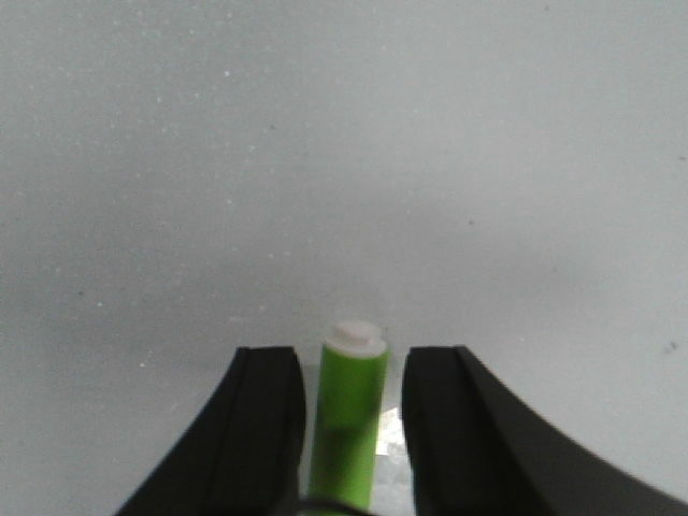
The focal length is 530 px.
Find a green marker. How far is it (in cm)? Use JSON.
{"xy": [355, 352], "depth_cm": 12.1}
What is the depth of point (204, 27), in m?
0.126
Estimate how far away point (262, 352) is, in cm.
10.9
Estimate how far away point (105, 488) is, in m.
0.136
